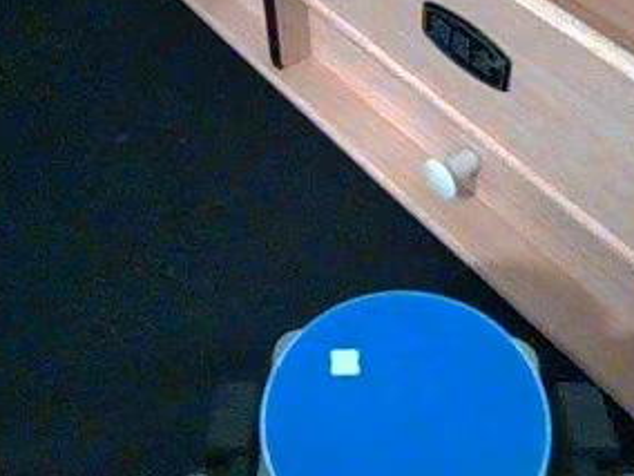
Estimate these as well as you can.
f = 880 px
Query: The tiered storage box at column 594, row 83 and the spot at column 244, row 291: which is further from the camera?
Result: The spot at column 244, row 291.
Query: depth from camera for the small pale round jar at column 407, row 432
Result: About 5.9 in.
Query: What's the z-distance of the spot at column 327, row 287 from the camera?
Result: About 10.0 in.
